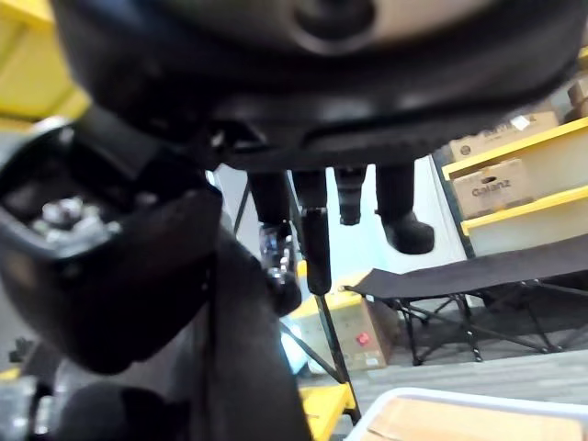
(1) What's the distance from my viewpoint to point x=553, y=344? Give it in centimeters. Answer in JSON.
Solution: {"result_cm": 129}
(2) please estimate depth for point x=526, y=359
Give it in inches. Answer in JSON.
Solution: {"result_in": 50}
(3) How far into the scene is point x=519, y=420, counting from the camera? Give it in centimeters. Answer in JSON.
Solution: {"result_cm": 33}
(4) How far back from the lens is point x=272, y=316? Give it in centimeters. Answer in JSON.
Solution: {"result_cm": 7}
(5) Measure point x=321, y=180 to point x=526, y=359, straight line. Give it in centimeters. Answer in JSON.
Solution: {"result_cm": 167}
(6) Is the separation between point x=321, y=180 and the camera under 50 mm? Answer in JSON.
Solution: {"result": false}
